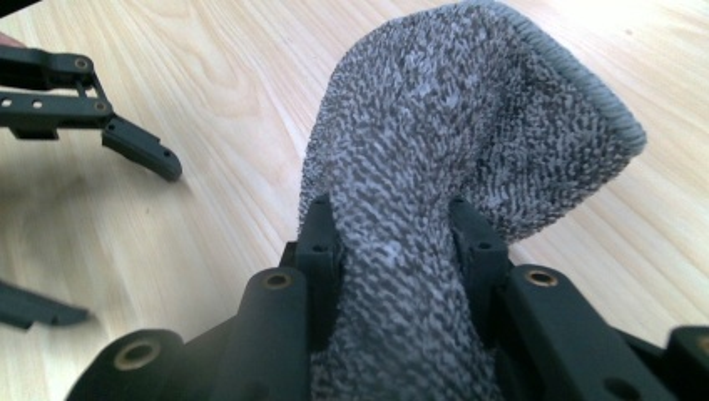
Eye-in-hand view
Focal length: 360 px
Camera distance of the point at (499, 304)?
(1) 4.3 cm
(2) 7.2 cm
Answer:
2
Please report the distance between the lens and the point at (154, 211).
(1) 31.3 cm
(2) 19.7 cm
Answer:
2
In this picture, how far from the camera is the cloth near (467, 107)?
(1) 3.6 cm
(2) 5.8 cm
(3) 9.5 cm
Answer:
3
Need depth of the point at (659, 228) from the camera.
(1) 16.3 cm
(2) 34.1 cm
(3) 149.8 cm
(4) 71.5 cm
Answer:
1
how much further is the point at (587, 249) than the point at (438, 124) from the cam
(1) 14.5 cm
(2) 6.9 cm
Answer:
2
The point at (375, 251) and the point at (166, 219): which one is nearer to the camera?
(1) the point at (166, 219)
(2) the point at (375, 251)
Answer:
2
